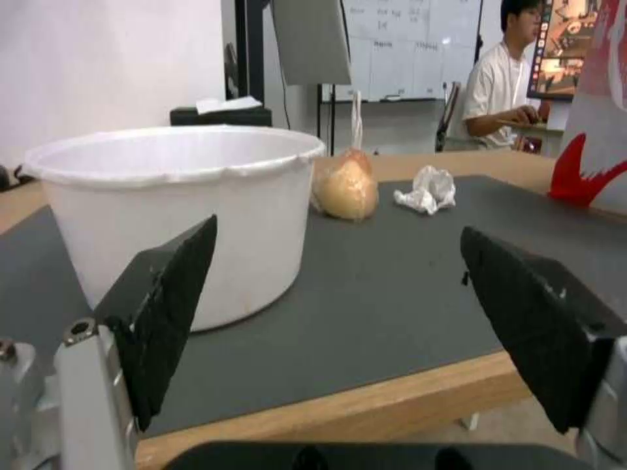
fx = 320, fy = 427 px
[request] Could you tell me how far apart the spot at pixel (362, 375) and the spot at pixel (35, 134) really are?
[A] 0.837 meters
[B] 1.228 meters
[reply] A
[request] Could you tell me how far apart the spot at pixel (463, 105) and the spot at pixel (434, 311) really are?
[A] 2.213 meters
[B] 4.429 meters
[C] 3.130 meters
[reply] A
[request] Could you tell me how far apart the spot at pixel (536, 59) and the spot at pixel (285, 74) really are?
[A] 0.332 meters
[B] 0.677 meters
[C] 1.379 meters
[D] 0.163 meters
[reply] C
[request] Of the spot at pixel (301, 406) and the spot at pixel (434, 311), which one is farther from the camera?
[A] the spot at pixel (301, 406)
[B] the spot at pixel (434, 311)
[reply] B
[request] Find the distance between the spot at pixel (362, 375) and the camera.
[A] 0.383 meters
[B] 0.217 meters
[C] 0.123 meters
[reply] B
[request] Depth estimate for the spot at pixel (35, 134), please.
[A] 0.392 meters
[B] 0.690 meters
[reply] B
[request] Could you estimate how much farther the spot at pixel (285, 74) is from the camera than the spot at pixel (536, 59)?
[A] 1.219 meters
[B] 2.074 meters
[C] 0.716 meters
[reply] C
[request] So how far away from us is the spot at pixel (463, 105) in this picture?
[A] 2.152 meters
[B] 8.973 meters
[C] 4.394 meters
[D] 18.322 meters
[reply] A
